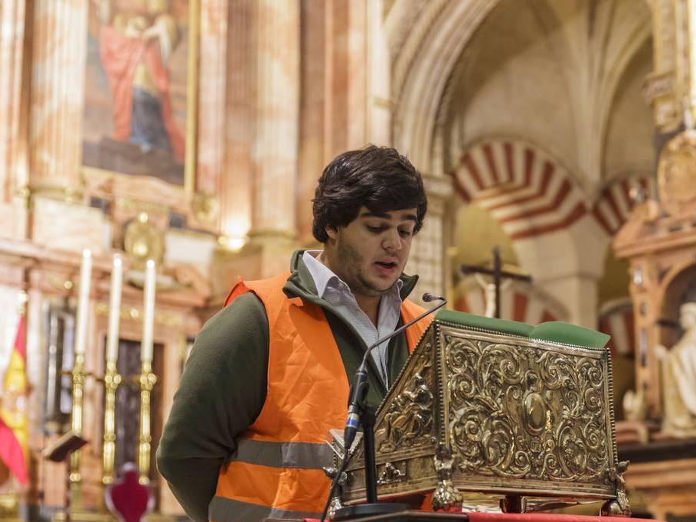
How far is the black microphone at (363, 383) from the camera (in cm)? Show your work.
Edges: (444, 297), (343, 451)
Physical size across the line of sight ≈ 25.8 cm
Size in the image = sqrt((444 - 343)^2 + (451 - 297)^2) = 184 px
Focal length ≈ 1370 px
Distance from the camera = focal length * physical size / size in the image = 1370 * 25.8 / 184 = 192.1 cm
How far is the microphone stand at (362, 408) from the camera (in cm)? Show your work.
Edges: (443, 297), (326, 513)
Physical size across the line of sight ≈ 34.7 cm
Size in the image = sqrt((443 - 326)^2 + (513 - 297)^2) = 246 px
Distance from the camera = focal length * physical size / size in the image = 1370 * 34.7 / 246 = 193.2 cm
